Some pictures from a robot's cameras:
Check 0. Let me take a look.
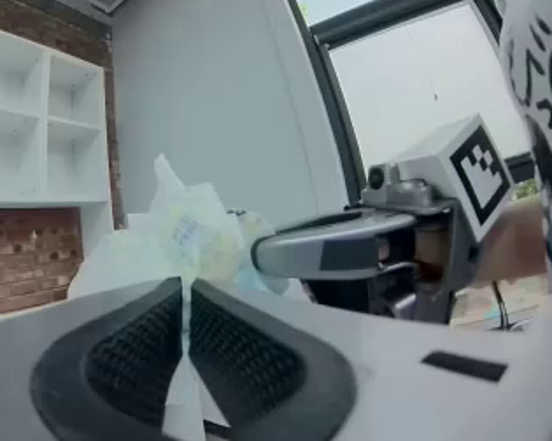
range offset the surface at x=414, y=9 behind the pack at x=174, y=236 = 35.3 inches
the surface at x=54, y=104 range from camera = 34.5 inches
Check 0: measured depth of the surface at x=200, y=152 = 45.0 inches
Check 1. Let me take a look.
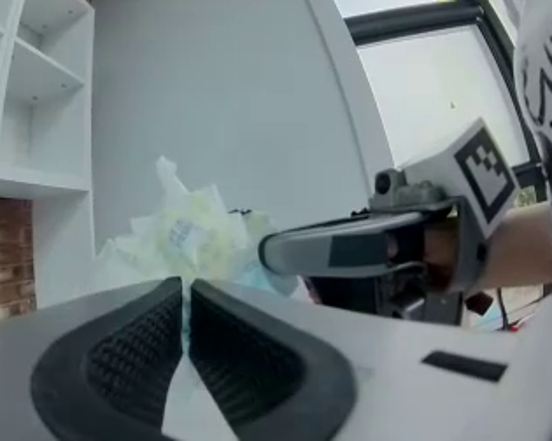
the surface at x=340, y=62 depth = 33.4 inches
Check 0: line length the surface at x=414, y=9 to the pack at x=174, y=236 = 59.1 inches
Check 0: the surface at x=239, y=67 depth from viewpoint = 40.9 inches
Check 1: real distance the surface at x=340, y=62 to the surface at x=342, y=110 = 7.1 inches
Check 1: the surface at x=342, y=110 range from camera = 34.1 inches
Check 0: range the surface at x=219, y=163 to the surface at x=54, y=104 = 34.6 inches
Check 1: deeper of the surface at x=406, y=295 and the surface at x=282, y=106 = The surface at x=282, y=106
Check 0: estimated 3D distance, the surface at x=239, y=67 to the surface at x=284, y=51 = 8.6 inches
